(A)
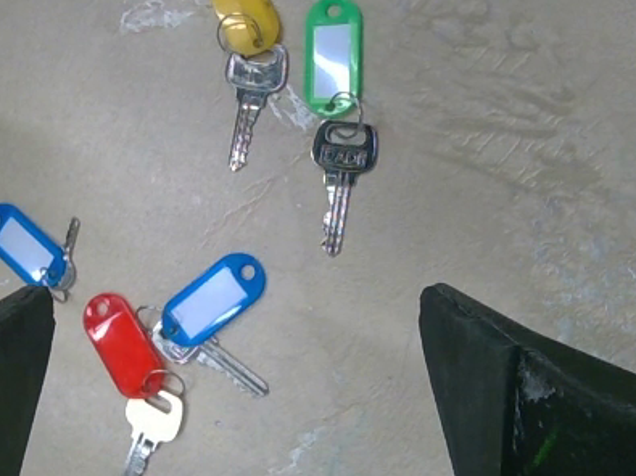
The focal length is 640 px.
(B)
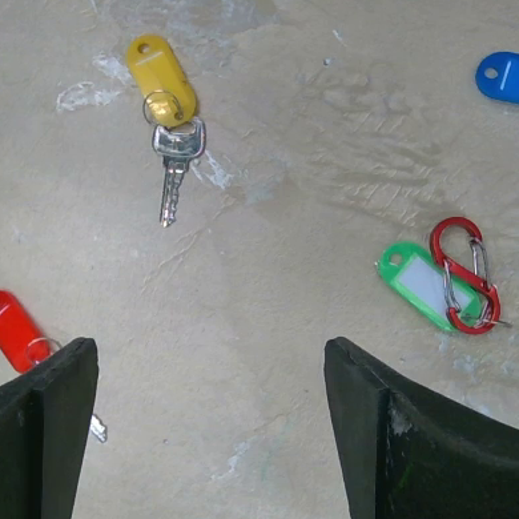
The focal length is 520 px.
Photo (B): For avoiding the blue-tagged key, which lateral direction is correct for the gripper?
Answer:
Left
